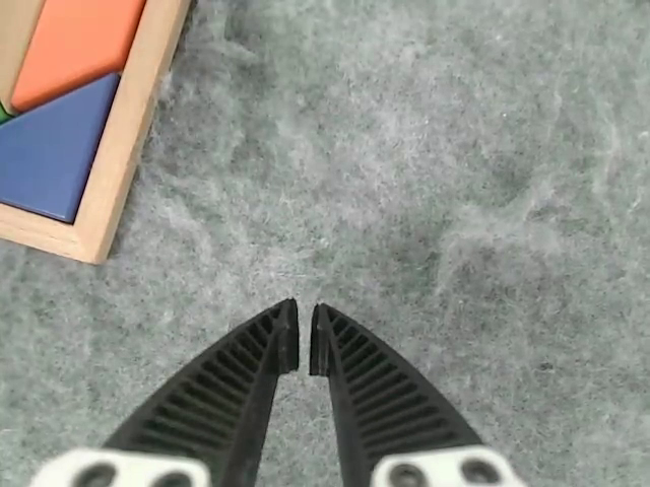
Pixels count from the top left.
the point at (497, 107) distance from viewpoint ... 6 inches
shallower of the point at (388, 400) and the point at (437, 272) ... The point at (388, 400)
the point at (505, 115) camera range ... 6 inches
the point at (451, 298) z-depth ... 6 inches
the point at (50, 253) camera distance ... 6 inches
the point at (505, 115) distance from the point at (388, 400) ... 5 inches
